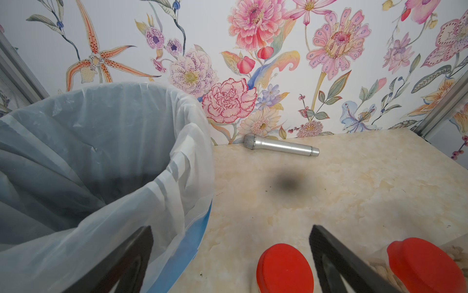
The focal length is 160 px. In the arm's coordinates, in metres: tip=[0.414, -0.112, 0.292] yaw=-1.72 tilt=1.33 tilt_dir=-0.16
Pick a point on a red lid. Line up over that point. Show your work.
Red lid: pixel (284, 268)
Where the gripper would land: below the picture
Gap right in the picture ≈ 0.071 m
Gap up in the picture ≈ 0.022 m
Picture right, in the arm's axes = (cos(yaw), sin(yaw)) = (cos(-1.72), sin(-1.72)) = (-0.149, -0.989)
Picture up, in the arm's axes = (-sin(yaw), cos(yaw)) = (0.989, -0.149)
Move = gap right × picture right + gap up × picture up = 0.071 × (-0.149, -0.989) + 0.022 × (0.989, -0.149) = (0.011, -0.073) m
Target = tip + move = (0.414, -0.112) + (0.011, -0.073) = (0.425, -0.185) m
Distance to move = √(0.011² + (-0.073)²) = 0.074 m
Lined up before the move (within 0.02 m)? 0.074 ≥ 0.02, so no
